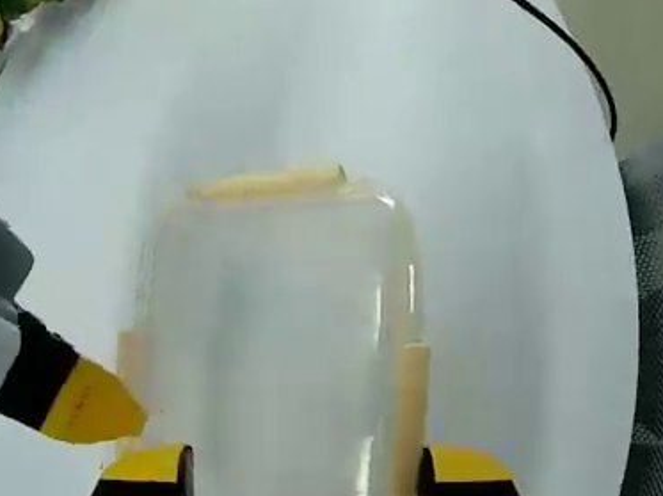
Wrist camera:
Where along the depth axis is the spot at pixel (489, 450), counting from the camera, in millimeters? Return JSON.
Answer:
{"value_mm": 160}
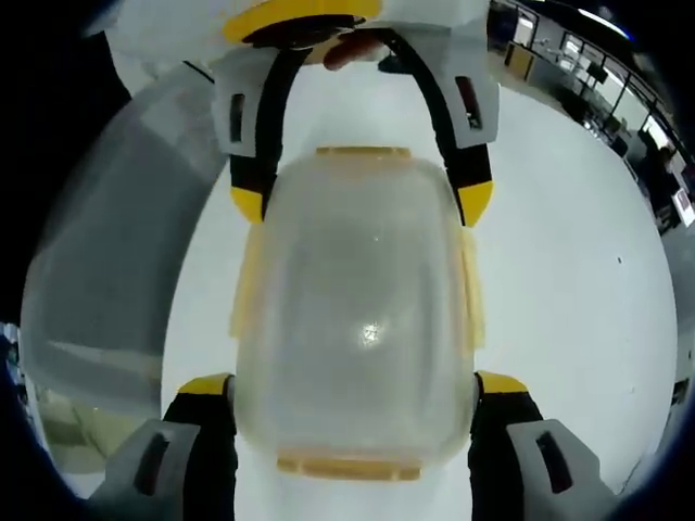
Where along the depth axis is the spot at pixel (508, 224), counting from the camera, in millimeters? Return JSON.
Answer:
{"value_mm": 194}
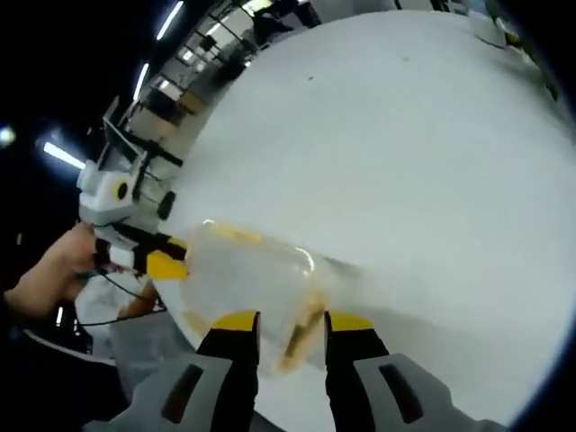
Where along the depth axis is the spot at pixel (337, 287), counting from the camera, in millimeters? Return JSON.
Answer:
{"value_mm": 176}
